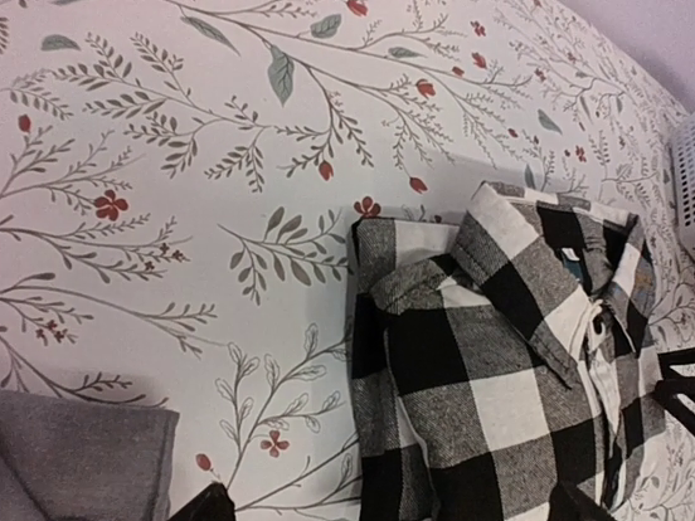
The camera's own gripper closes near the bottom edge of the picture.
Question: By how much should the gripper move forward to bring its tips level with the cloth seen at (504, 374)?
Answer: About 99 millimetres

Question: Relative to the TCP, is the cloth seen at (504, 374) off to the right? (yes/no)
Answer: Yes

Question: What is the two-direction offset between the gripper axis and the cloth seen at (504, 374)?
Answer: 54 millimetres to the right, 33 millimetres down

